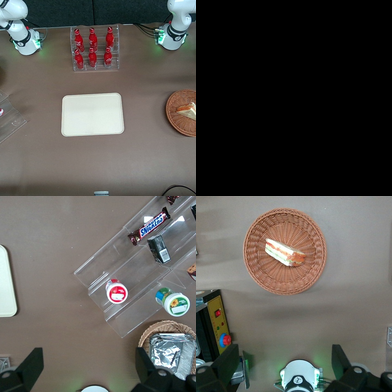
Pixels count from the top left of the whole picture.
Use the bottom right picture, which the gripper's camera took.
State whether the sandwich at column 285, row 253 appears left or right of the gripper.
left
Would the hand remain short of the sandwich at column 285, row 253 following a 80 cm forward move along its axis?
no
on the wrist cam picture how far up or down is the sandwich at column 285, row 253 from where the fingers aim
Answer in cm.
12.8 cm up
